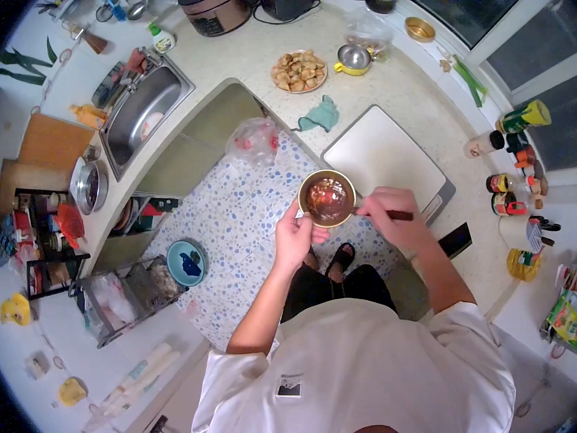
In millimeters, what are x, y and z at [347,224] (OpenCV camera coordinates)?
(401, 53, 1476)

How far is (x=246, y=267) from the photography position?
4.978 ft

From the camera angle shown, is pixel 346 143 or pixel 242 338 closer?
pixel 242 338

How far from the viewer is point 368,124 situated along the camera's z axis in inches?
26.18

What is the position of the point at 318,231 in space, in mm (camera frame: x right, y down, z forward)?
(62, 32, 458)

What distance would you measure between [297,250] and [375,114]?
0.554m

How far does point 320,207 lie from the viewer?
1.590 feet

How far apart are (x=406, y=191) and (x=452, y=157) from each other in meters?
0.565

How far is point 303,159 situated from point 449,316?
1.306 metres

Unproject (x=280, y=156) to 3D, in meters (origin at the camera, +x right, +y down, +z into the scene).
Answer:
(-0.062, -0.418, 1.511)

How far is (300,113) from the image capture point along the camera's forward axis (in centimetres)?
69.2

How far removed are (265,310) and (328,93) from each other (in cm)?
69.9

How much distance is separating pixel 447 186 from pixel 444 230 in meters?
0.155

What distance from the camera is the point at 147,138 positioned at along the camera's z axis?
766mm

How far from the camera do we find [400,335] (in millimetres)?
324

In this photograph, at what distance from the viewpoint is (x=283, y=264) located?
16.22 inches

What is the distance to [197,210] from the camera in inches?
62.36

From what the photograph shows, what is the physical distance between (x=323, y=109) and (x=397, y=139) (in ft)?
0.874

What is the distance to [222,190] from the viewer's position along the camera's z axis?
152.7 centimetres
